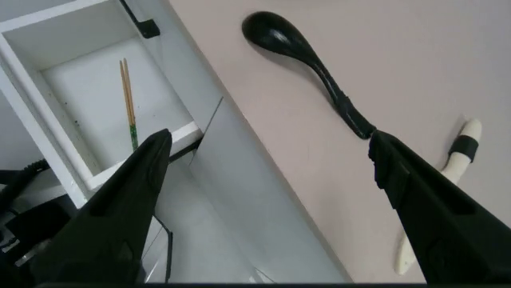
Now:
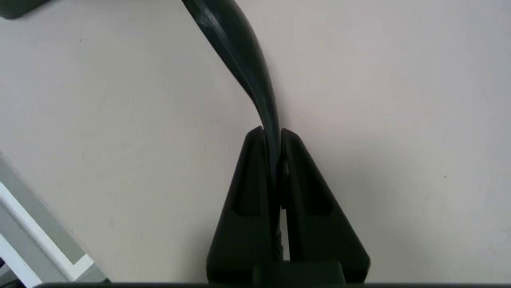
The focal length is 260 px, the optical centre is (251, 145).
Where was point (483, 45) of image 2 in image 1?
[413, 63]
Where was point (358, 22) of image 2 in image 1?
[361, 34]
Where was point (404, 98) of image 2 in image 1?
[377, 75]
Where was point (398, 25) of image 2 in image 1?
[379, 42]
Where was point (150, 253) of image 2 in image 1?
[259, 106]
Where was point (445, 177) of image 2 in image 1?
[389, 114]
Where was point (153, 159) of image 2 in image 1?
[265, 65]
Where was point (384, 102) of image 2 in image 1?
[368, 73]
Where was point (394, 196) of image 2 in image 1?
[367, 115]
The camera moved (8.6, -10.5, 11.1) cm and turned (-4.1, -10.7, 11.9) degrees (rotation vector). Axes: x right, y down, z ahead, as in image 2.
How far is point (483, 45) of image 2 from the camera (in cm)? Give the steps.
Match in image 1: (413, 63)
Lens distortion: too large to triangulate
Depth by eye ≈ 15.1 cm
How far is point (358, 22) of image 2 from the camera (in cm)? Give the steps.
Match in image 1: (361, 34)
Lens distortion: small
Corrected for the turn = (361, 34) rotated by (4.1, 10.7, -11.9) degrees = (397, -30)
Shift in y = -30 - 22 = -52 px
Pixels from centre = -30 - 145 = -175 px
Depth = (focal length · move down - pixels from centre · move ahead) / shift = (260 · (-10.5) - (-175) · 11.1) / (-52) = (-2730 - (-1942.5)) / (-52) = -787.5 / (-52) = 15.1 cm
